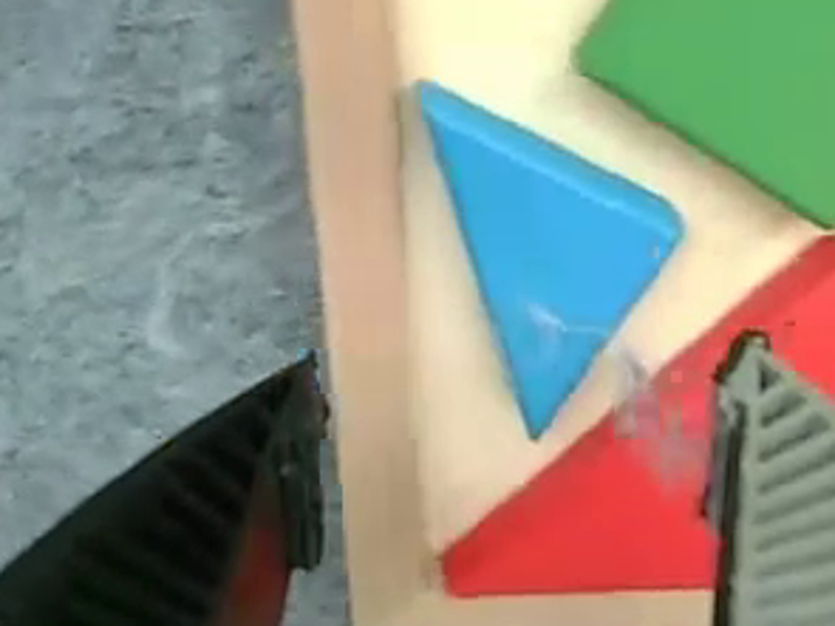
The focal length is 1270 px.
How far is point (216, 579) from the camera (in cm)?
10.1
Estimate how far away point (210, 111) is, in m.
0.150
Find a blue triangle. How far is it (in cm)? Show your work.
Pixel: (547, 245)
Edges: (471, 263), (664, 199)
Span in pixels = √((664 − 471)² + (263 − 199)²) = 203 px
Real span ≈ 2.3 cm
Depth = focal length × real span / span in pixels = 1270 × 2.3 / 203 = 14.4 cm
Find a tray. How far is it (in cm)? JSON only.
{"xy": [332, 97], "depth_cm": 14.0}
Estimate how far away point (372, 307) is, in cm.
15.1
